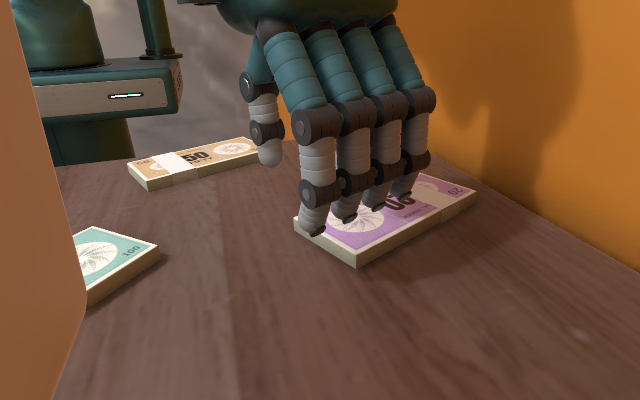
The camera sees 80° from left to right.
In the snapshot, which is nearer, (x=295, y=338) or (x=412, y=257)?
(x=295, y=338)

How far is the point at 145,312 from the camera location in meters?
0.217

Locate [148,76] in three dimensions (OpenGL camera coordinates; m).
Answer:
(-0.292, 0.210, -0.655)

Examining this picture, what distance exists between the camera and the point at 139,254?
0.249 m

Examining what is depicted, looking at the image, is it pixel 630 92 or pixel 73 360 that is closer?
pixel 73 360

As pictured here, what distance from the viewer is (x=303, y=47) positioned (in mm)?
183

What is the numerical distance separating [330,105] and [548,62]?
0.640ft

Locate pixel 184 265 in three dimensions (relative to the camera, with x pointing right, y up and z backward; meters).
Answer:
(-0.090, -0.044, -0.257)

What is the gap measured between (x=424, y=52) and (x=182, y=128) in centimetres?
112.7

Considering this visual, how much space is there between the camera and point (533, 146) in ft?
0.995

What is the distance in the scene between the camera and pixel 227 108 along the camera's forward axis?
1391 millimetres

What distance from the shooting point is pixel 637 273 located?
23.4 centimetres

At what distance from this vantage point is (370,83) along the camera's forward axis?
0.200 meters

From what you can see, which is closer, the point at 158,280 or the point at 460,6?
the point at 158,280

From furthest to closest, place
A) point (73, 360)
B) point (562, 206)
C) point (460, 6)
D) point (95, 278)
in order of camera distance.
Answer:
point (460, 6) → point (562, 206) → point (95, 278) → point (73, 360)

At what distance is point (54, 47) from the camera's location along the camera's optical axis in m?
0.649

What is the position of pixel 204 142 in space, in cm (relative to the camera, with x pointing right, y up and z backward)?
(-42.5, 21.2, -141.8)

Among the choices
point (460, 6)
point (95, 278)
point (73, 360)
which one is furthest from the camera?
point (460, 6)

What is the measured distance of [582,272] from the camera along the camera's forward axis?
0.775 ft

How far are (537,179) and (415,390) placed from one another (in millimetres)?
214

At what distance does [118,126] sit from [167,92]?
0.180 m

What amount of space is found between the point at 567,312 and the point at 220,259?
0.684 ft

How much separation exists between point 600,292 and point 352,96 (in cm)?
18.0
